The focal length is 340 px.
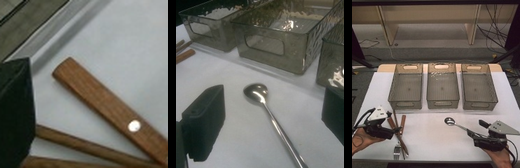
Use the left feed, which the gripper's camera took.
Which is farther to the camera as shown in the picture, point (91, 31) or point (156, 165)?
point (91, 31)

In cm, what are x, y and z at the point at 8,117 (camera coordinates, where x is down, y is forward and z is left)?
(0.8, 8.4, 1.8)

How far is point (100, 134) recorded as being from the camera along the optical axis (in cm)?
19.6

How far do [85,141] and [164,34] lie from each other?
86 millimetres

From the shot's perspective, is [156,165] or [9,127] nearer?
[9,127]

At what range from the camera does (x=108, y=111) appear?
7.54 inches

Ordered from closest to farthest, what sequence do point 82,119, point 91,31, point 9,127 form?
1. point 9,127
2. point 82,119
3. point 91,31

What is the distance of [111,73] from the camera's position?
0.211m

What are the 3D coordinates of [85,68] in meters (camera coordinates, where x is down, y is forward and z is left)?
(-0.010, 0.215, -0.002)

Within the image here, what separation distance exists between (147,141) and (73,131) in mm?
44

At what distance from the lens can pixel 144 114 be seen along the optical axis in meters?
0.196

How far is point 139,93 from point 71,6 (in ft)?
0.269

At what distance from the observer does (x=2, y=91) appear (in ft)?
0.269

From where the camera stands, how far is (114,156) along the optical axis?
17.9cm

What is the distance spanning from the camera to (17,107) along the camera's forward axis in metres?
0.089

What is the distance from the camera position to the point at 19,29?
8.48 inches

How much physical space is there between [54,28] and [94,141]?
84 mm

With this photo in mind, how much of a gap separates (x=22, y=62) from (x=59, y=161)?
0.098 m

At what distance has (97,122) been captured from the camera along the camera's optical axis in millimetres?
199

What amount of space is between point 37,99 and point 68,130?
2.9 centimetres

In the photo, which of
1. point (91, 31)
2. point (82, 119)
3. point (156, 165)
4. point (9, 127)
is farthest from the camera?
point (91, 31)

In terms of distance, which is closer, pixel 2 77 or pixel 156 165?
pixel 2 77

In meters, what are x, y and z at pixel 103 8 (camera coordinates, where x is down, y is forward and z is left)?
(-0.053, 0.232, -0.014)
